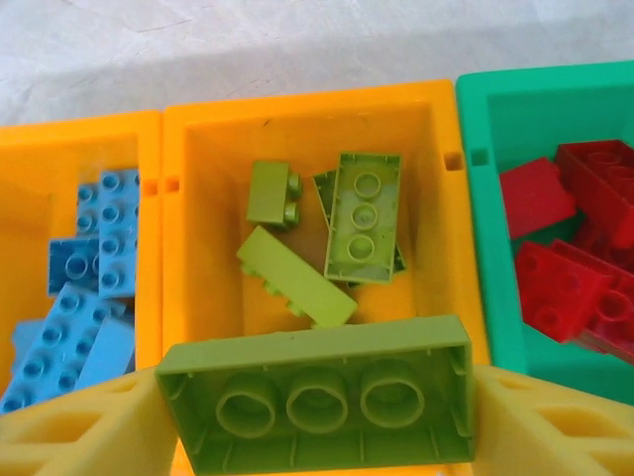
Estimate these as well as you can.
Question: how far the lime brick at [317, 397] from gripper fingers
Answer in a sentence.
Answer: Measured at the fingertips, my distance to the lime brick at [317, 397] is 0.8 cm.

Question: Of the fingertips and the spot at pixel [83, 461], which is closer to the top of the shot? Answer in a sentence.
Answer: The fingertips are closer to the top edge than the spot at pixel [83, 461].

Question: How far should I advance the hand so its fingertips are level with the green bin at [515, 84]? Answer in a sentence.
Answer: In the pointing direction, the distance still to close between the jaws and the green bin at [515, 84] is 9.4 cm.

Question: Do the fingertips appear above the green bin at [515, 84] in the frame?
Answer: No.

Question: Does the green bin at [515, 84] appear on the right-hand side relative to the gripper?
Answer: Yes.

